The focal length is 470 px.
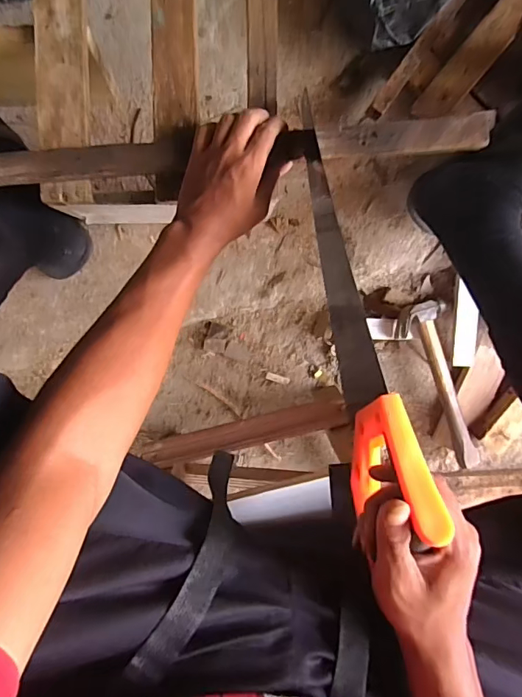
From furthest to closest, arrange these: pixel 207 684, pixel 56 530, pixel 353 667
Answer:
pixel 353 667
pixel 207 684
pixel 56 530

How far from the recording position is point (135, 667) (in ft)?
1.045

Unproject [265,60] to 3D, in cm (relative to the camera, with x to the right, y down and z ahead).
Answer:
(0.3, -30.0, 46.8)

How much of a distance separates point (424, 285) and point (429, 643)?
48.5 centimetres

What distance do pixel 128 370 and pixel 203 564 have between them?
15.3 cm

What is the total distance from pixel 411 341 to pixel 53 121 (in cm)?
56.0

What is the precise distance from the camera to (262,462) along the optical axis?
746mm

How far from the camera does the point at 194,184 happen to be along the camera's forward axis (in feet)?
1.448

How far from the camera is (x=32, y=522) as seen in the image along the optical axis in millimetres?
241

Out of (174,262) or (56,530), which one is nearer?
(56,530)

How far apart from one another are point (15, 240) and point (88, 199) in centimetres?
8.8

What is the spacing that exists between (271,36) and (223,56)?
7.34 inches

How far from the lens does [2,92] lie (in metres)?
0.577

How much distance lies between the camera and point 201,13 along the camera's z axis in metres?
0.607

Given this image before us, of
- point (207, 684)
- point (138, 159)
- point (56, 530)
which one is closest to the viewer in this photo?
point (56, 530)

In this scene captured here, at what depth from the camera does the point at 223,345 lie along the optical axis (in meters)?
0.706

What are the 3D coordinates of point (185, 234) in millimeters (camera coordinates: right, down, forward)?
(-71, -106, 422)

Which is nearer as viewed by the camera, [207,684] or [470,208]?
[207,684]

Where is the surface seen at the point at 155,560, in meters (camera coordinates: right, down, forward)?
(-0.077, 0.150, 0.344)

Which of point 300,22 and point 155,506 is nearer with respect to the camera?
point 155,506

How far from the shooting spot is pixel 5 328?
657 millimetres

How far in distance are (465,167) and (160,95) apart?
369 mm

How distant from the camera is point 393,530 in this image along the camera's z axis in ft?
1.055
